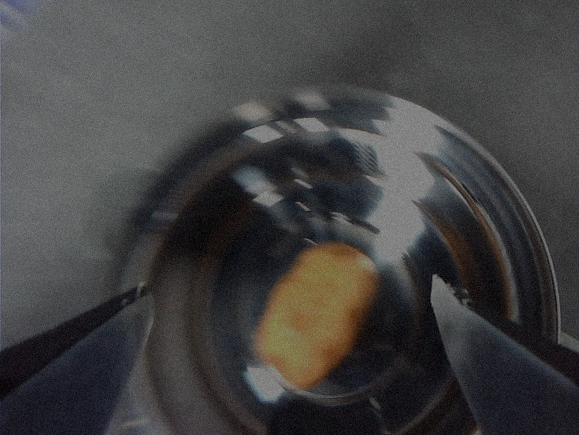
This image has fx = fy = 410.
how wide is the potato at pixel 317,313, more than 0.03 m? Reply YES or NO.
YES
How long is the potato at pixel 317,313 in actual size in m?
0.091
